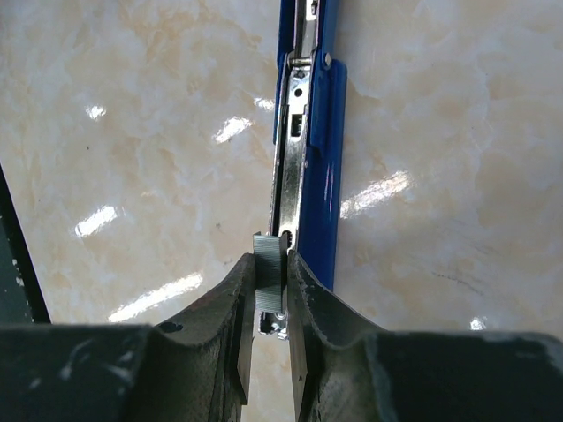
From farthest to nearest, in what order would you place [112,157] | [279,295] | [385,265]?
[112,157]
[385,265]
[279,295]

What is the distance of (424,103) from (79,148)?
25.1 centimetres

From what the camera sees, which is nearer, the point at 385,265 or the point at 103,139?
the point at 385,265

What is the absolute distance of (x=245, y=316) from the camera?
0.101 m

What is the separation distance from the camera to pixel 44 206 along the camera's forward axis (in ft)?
0.957

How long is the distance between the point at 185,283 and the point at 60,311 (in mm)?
140

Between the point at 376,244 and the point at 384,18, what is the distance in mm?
114

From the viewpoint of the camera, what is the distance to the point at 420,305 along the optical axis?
0.172m

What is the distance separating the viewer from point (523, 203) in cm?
15.2

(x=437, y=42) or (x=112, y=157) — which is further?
(x=112, y=157)

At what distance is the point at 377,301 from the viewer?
0.180 meters

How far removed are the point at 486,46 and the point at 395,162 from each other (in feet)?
0.209

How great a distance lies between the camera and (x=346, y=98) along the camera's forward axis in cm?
18.2

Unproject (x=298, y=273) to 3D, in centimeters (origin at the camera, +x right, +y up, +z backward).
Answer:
(0.6, -2.1, -11.8)

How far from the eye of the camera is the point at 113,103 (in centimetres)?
25.3

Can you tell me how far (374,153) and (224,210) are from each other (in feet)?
0.315

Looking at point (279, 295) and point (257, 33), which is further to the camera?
point (257, 33)

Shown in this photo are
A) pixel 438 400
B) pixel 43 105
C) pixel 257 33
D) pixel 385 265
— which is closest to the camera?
pixel 438 400

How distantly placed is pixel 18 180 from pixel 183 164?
188 mm

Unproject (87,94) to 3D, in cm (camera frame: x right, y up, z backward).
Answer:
(-14.8, 8.9, -26.3)

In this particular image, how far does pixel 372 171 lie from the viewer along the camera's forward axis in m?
0.178

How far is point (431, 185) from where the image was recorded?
0.548 feet

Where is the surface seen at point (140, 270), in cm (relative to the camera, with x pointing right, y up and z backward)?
(-10.1, -4.3, -24.9)
